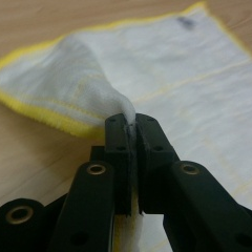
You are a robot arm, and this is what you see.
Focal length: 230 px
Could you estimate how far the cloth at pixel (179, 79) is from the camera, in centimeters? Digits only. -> 21.0
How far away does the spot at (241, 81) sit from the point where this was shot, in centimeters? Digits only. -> 23.1
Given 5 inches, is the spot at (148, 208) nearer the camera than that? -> yes
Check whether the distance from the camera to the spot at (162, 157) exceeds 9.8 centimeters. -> no
